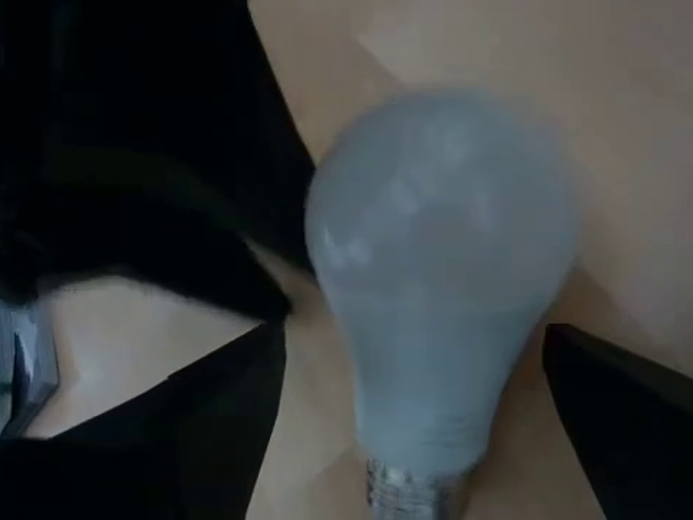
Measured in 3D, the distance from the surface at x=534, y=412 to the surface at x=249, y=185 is 90 mm.
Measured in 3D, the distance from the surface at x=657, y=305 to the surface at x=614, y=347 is 23 mm.
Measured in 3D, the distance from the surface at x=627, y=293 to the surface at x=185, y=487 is 98 mm.
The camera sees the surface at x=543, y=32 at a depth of 128 mm.
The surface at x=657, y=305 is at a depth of 99 mm.
